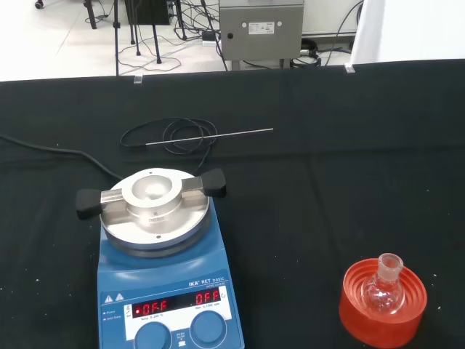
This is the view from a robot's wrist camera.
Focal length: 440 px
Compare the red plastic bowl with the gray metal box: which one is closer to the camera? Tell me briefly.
The red plastic bowl, by the look of it.
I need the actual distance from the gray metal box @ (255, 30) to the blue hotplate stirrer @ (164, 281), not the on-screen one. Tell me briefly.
Estimated: 2115 mm.
